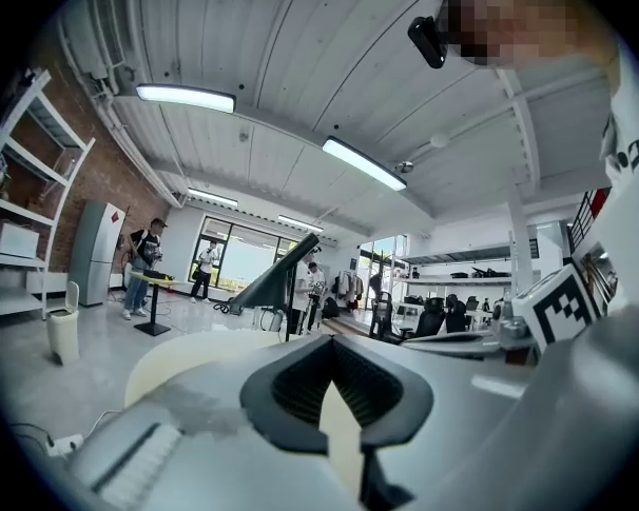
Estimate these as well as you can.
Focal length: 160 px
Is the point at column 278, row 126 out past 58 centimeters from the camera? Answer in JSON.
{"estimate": true}
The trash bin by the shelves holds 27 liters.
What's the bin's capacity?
27 liters
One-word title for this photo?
Workshop
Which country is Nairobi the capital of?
Kenya
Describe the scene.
A wide fisheye view shows a bright indoor space with a white ceiling, long lights and a brick wall on the left. Several people stand in the background near large windows, with a tall fridge, shelves and hanging clothes around the room. Dark gripper jaws are in the foreground, and a person with a blurred face is at the upper right.
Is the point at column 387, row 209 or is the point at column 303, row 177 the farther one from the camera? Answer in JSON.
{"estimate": "point at column 387, row 209"}
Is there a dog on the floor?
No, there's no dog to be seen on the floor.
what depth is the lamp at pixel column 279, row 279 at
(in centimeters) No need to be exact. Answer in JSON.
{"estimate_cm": 41}
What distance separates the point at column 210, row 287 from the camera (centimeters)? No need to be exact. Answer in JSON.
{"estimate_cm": 378}
